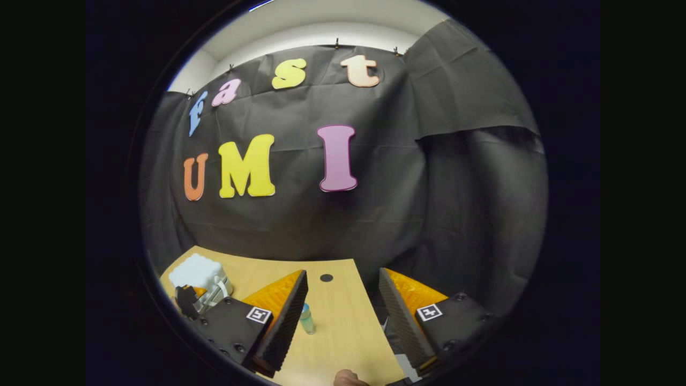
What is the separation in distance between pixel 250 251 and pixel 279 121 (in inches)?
29.52

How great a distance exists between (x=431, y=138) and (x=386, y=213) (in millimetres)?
501

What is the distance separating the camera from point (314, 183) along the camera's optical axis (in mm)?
704

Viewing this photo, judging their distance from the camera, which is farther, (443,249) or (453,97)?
(443,249)

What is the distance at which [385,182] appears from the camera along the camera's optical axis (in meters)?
0.754

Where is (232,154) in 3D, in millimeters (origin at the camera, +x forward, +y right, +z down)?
(650, -549, -229)

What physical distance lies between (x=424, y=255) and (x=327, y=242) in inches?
21.27

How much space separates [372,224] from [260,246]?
573 mm

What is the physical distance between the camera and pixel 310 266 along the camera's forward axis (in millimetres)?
711

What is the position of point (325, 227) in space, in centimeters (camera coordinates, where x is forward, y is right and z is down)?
(74.4, -9.6, 16.5)

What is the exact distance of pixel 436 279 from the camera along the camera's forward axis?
69.5 cm

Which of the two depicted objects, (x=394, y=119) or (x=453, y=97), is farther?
(x=394, y=119)

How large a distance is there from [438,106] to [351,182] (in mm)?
588

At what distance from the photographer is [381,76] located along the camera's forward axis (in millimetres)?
677

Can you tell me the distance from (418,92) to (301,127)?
65.7 centimetres

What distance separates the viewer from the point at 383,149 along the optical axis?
736mm

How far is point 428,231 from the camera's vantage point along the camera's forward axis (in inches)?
31.06

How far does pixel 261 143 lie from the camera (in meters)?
0.663

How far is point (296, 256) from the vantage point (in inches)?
29.55

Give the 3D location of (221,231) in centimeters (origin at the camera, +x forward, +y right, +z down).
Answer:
(69.2, -66.7, 21.9)
